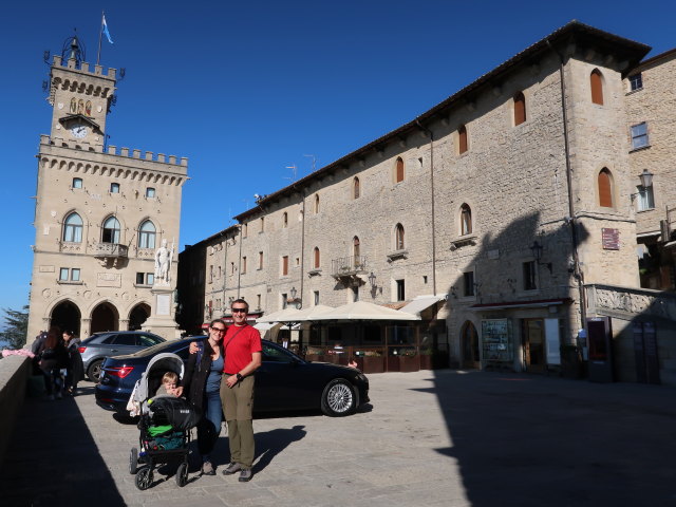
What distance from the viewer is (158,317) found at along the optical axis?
2656 cm

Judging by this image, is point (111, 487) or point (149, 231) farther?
point (149, 231)

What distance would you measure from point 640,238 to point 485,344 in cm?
945

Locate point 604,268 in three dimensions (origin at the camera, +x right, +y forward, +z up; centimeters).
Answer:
(851, 1697, -49)

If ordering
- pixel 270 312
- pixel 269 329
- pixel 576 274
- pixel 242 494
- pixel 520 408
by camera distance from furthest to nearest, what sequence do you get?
pixel 270 312 > pixel 269 329 > pixel 576 274 > pixel 520 408 > pixel 242 494

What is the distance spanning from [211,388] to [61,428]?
381 centimetres

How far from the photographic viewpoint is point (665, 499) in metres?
4.65

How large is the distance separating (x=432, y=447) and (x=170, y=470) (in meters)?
3.20

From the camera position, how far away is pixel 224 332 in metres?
5.92

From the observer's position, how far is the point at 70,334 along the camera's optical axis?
1334cm

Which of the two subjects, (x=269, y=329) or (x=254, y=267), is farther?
(x=254, y=267)

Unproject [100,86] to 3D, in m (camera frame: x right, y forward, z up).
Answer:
(-19.62, 44.00, 13.85)

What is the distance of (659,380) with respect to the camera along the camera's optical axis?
14352 mm

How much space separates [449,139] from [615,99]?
6742mm

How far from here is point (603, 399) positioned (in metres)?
11.5

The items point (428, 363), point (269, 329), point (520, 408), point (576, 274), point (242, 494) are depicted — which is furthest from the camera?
point (269, 329)

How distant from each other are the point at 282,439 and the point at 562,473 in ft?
11.7

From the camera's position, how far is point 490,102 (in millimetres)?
21312

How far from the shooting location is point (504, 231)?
65.3 feet

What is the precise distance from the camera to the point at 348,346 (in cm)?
1956

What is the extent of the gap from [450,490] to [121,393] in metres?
5.57

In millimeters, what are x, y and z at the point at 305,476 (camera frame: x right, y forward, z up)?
(-327, 5398, -2267)

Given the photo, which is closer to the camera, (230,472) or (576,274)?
(230,472)
